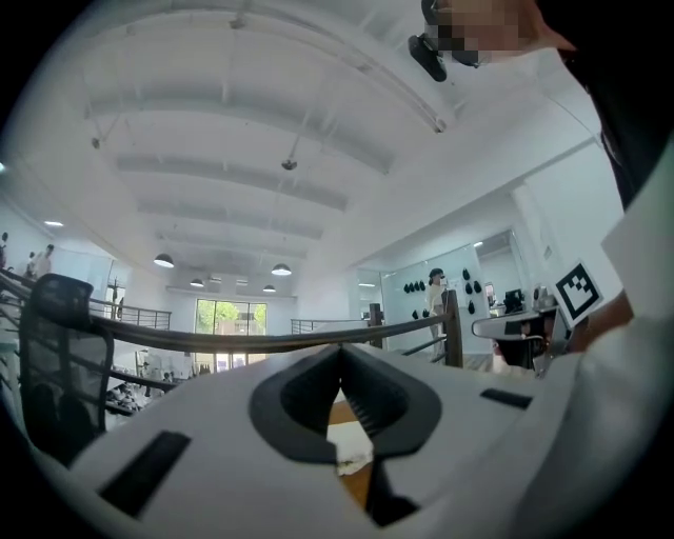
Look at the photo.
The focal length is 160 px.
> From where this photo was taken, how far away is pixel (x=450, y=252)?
Approx. 338.6cm
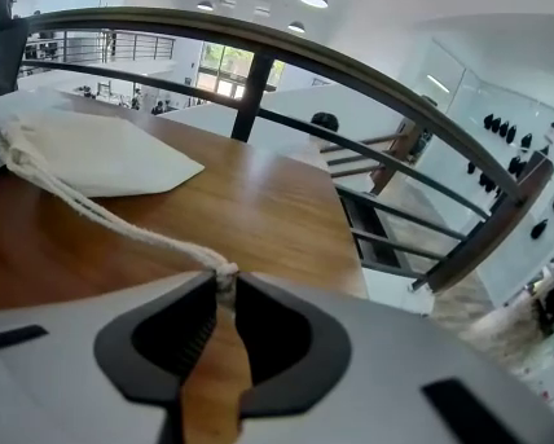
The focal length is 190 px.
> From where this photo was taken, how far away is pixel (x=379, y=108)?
Approx. 186.3cm
